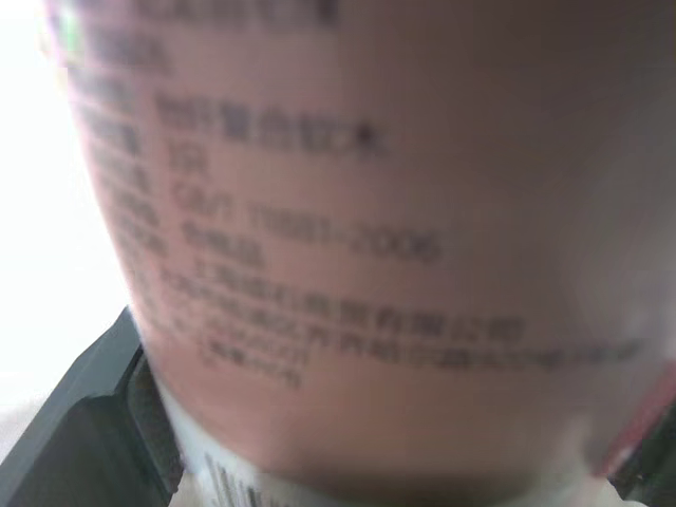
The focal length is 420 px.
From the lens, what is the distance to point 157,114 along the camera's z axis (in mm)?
47

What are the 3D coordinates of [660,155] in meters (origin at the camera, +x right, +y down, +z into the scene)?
(0.031, -0.009, 0.039)

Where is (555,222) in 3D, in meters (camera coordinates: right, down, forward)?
(0.022, -0.003, 0.041)

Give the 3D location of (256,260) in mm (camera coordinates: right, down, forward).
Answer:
(-10, 1, 49)

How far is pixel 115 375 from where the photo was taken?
0.06 meters

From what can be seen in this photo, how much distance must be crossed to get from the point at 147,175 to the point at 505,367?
0.05m

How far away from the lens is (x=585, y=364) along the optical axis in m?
0.05

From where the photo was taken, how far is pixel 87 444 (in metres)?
0.06

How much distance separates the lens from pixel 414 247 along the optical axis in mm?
43

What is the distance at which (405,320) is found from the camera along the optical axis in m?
0.05

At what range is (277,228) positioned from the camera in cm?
4.6

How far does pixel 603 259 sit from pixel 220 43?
45mm

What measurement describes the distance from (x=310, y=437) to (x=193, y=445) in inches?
0.79

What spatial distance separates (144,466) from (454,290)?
54mm

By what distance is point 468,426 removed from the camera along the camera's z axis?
0.05 metres

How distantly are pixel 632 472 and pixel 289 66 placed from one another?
0.07m

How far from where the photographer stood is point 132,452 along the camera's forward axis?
0.200 feet

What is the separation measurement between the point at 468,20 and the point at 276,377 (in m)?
0.05
